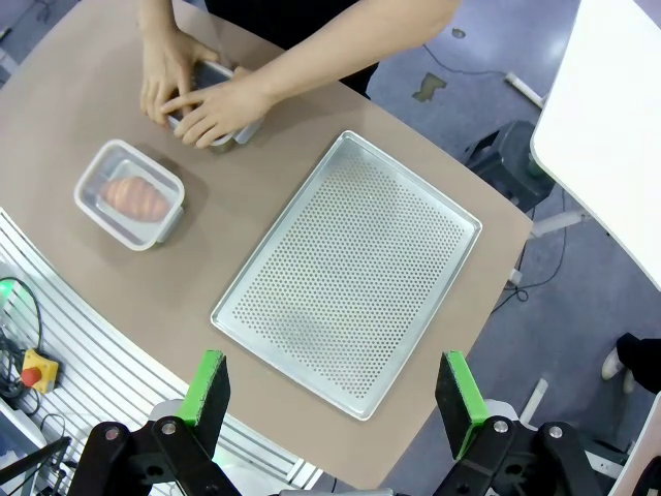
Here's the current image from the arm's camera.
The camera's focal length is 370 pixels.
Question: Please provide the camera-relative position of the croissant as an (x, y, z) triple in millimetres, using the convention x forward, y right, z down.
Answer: (551, -323, -95)

